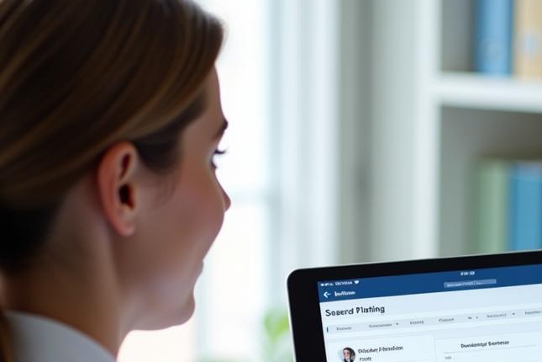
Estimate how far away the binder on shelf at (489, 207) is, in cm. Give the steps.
Opposite edges: (492, 161), (490, 253)
True size: about 19.8 cm
Size in the image = sqrt((492 - 490)^2 + (253 - 161)^2) = 92 px
Focal length: about 1230 px
Depth = focal length * true size / size in the image = 1230 * 19.8 / 92 = 264.7 cm
